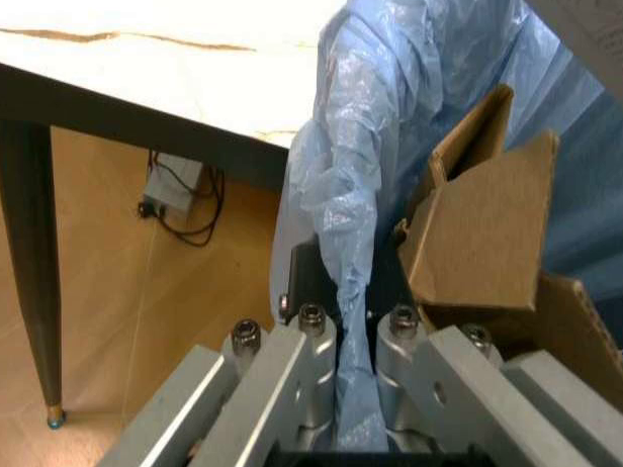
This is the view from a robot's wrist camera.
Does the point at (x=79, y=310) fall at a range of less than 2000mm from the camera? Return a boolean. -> True
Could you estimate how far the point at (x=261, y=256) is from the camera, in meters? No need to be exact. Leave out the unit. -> 1.09
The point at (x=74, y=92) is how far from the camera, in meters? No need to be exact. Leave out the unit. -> 0.21
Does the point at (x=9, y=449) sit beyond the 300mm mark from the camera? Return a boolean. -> True
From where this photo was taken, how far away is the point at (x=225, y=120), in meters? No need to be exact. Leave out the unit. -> 0.23
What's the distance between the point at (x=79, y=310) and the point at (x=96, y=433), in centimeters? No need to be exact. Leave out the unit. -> 24
